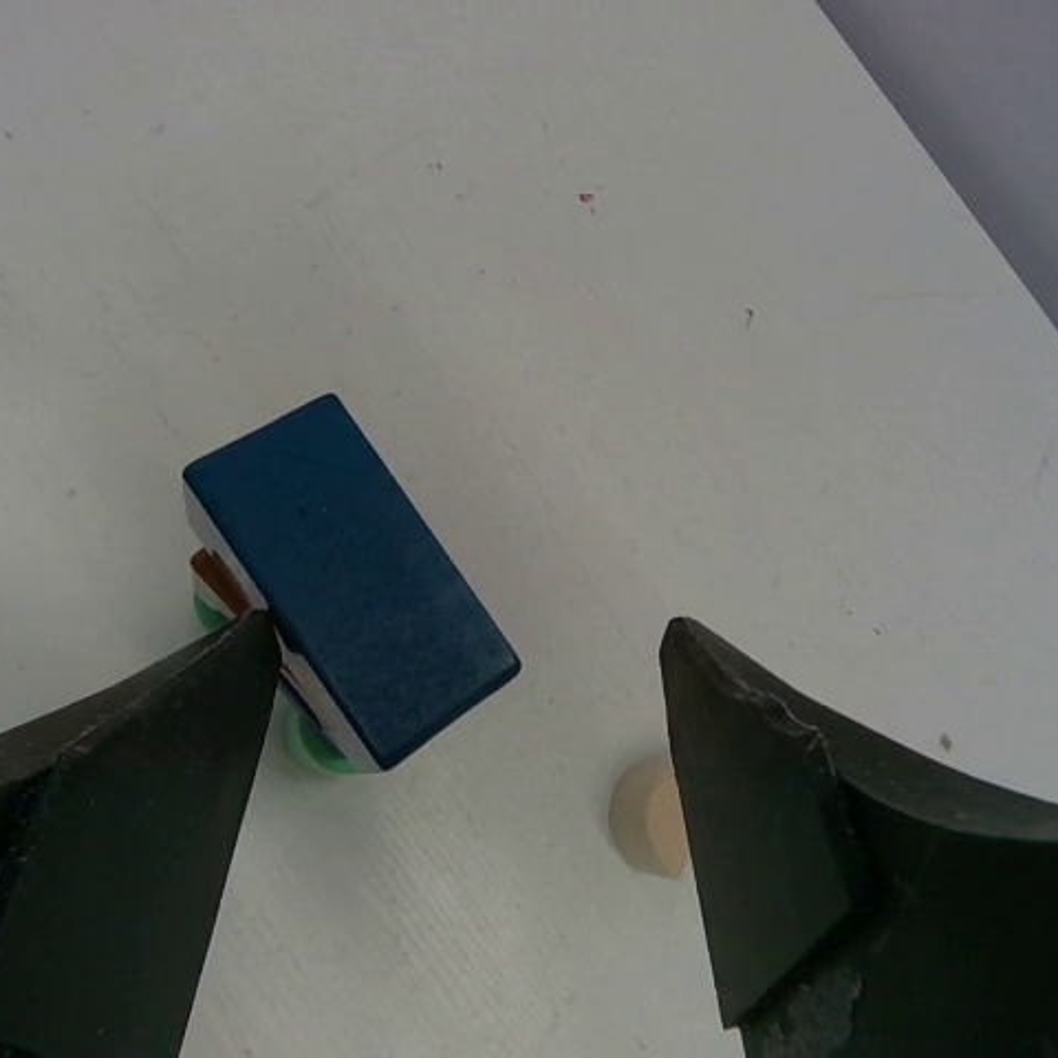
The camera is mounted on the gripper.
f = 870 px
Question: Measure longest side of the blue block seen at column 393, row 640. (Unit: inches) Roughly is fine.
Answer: Around 2 inches.

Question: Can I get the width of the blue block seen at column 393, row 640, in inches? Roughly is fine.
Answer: Around 1 inch.

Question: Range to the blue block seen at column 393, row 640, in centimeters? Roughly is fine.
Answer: Around 14 centimeters.

